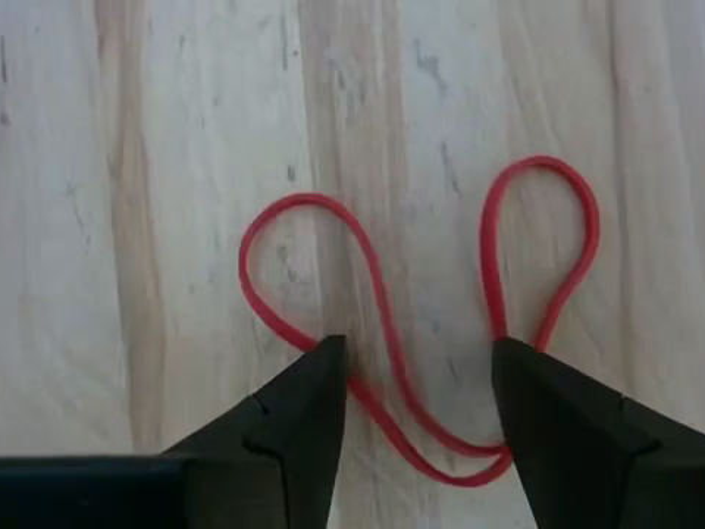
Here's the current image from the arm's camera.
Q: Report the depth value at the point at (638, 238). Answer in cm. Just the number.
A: 11.7
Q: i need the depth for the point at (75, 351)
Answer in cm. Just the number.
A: 12.2
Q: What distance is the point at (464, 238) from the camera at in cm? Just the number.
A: 11.9
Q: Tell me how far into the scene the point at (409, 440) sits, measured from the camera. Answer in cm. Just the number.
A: 11.9
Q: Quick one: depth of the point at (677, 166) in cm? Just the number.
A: 11.7
